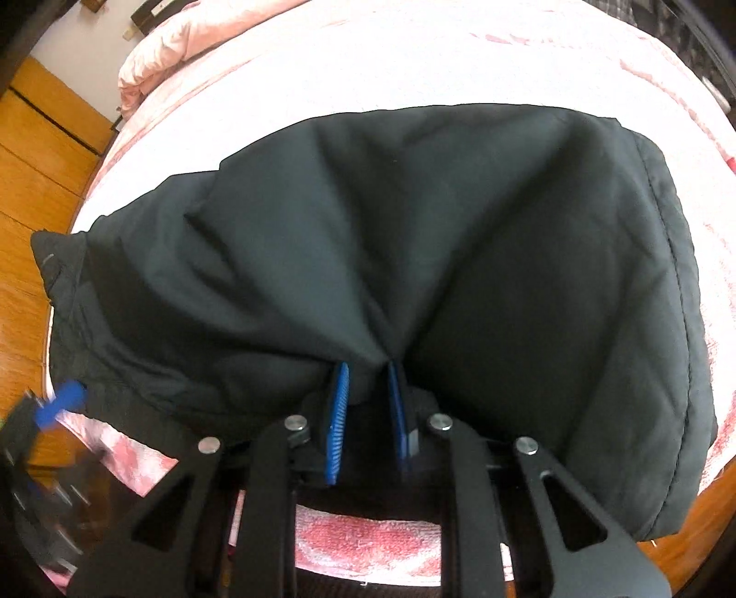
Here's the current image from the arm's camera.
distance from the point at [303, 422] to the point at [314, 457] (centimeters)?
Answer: approximately 1.2 centimeters
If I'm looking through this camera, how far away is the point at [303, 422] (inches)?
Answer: approximately 3.1 inches
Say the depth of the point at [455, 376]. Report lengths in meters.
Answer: approximately 0.106 meters
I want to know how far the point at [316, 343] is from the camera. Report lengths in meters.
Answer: approximately 0.111 meters
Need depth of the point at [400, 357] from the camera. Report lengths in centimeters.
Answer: approximately 11.9 centimeters
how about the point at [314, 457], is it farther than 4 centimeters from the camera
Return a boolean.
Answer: true
